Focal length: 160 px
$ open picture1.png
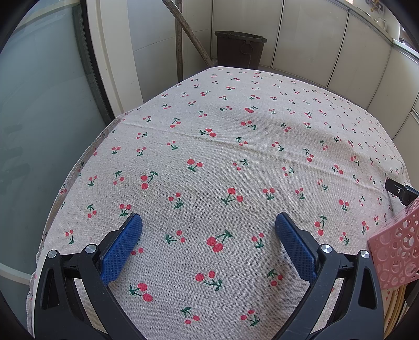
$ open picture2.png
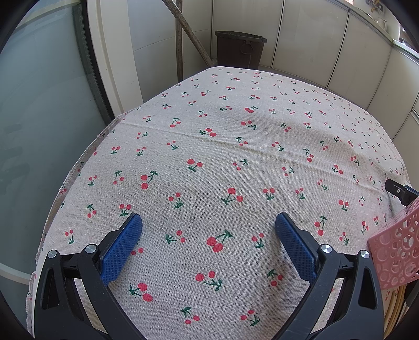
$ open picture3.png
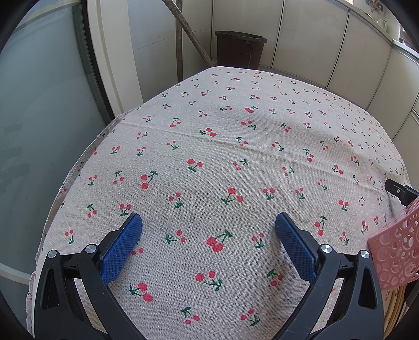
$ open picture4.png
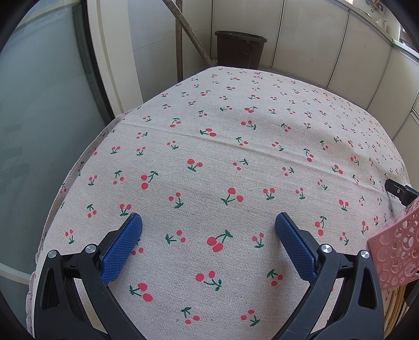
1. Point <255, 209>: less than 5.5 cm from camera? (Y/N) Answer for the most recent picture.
N.
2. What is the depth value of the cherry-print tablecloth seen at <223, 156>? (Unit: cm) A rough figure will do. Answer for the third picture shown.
Roughly 15 cm.
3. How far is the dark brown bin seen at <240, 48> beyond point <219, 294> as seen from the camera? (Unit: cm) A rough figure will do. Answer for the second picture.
Roughly 48 cm.
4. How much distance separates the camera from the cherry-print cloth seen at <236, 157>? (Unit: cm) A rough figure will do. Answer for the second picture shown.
Roughly 15 cm.
